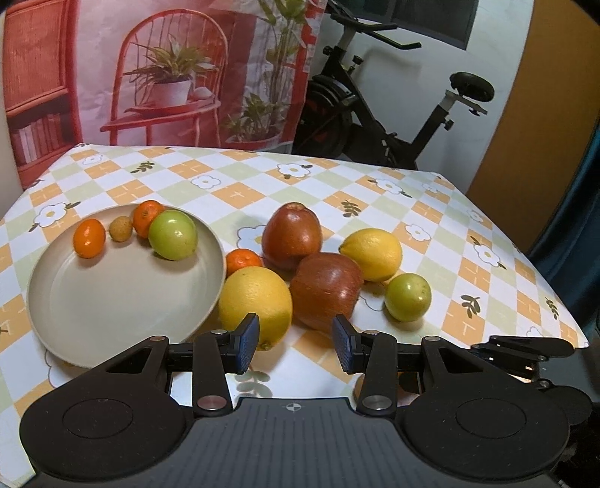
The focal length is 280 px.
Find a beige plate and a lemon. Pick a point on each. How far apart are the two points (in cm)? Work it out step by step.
Beige plate: pixel (88, 309), depth ≈ 19.4 cm
Lemon: pixel (253, 290), depth ≈ 19.0 cm
Gap in the image plane ≈ 15.3 cm
Depth gap = 19.4 − 19.0 = 0.4 cm
Total distance = √(gap in the image plane² + depth gap²) = √(15.3² + 0.4²) = 15.3 cm
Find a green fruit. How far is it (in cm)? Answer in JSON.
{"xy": [171, 234], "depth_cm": 23.6}
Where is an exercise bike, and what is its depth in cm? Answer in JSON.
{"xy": [326, 133], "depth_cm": 135.9}
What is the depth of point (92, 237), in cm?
22.2
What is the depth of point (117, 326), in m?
0.192
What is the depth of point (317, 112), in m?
1.312
